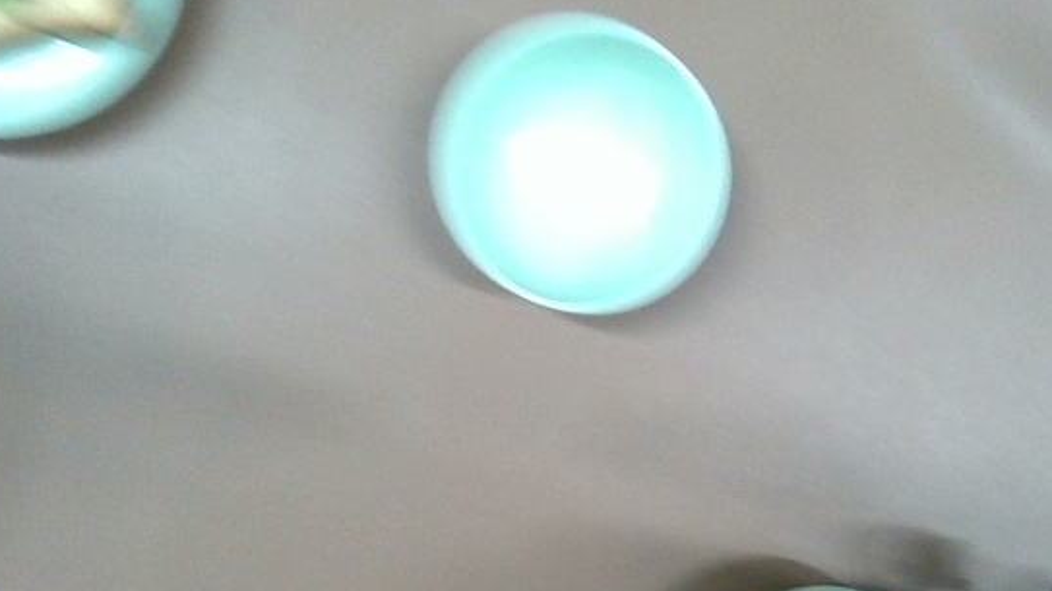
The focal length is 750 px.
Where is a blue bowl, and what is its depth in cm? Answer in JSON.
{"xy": [582, 152], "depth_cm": 39.7}
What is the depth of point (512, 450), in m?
0.423
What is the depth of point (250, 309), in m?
0.400
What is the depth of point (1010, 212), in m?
0.434
